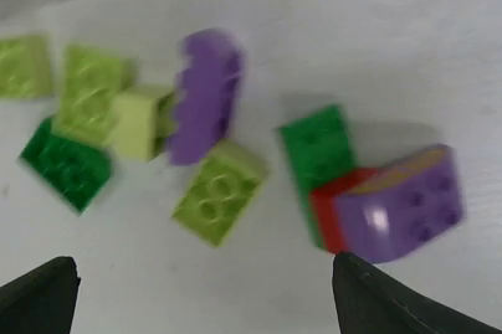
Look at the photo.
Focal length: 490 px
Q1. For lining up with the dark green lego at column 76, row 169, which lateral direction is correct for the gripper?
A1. left

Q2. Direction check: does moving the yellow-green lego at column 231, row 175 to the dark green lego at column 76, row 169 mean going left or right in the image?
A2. left

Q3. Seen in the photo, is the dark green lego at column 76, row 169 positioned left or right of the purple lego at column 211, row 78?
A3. left

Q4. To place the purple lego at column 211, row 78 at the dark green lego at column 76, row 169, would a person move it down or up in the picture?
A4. down

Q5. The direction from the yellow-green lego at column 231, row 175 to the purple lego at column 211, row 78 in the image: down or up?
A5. up

